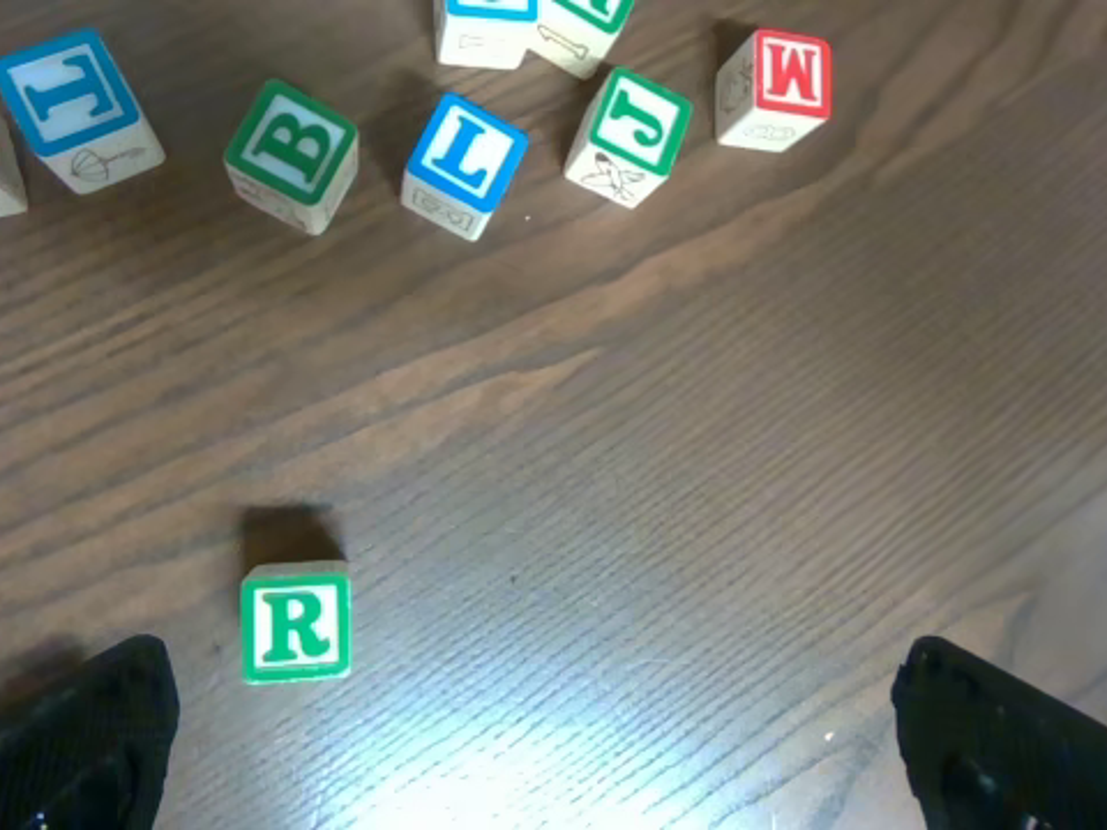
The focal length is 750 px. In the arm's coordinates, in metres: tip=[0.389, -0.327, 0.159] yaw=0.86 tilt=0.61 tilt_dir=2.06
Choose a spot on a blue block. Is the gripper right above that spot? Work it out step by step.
Blue block: pixel (473, 146)
Where the gripper would land: (405, 562)
Error right in the image ~ 0.013 m
Error up in the image ~ 0.132 m
Image right, in the arm's axes = (cos(yaw), sin(yaw)) = (cos(0.86), sin(0.86)) = (0.652, 0.758)
Image up, in the arm's axes = (-sin(yaw), cos(yaw)) = (-0.758, 0.652)
Move = error right * image right + error up * image up = 0.013 * (0.652, 0.758) + 0.132 * (-0.758, 0.652) = (-0.092, 0.096) m
Target = tip + move = (0.389, -0.327) + (-0.092, 0.096) = (0.297, -0.231) m
Distance to move = sqrt((-0.092)**2 + 0.096**2) = 0.133 m
Lined up (within 0.02 m)? 0.133 >= 0.02, so no
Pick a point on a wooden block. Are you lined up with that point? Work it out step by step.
Wooden block: pixel (79, 118)
Where the gripper would land: (405, 562)
Error right in the image ~ -0.098 m
Error up in the image ~ 0.126 m
Image right, in the arm's axes = (cos(yaw), sin(yaw)) = (cos(0.86), sin(0.86)) = (0.652, 0.758)
Image up, in the arm's axes = (-sin(yaw), cos(yaw)) = (-0.758, 0.652)
Move = error right * image right + error up * image up = -0.098 * (0.652, 0.758) + 0.126 * (-0.758, 0.652) = (-0.159, 0.008) m
Target = tip + move = (0.389, -0.327) + (-0.159, 0.008) = (0.230, -0.319) m
Distance to move = sqrt((-0.159)**2 + 0.008**2) = 0.159 m
Lined up (within 0.02 m)? 0.159 >= 0.02, so no
